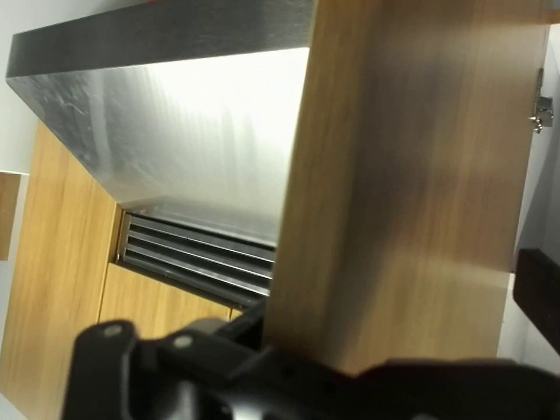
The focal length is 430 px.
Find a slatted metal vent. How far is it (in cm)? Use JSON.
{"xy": [217, 266], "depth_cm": 84.1}
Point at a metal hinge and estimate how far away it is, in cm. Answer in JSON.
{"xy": [543, 115], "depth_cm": 50.5}
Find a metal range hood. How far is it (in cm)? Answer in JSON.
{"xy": [160, 82], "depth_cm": 51.5}
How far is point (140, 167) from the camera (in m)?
0.764
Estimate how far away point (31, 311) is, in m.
1.153
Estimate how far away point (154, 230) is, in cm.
95.0
